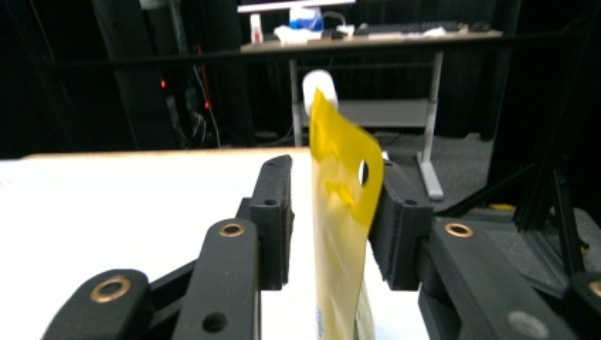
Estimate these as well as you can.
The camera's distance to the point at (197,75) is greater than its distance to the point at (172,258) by 171 cm.
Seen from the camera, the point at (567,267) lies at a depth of 101 cm.
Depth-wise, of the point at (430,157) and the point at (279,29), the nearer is the point at (279,29).
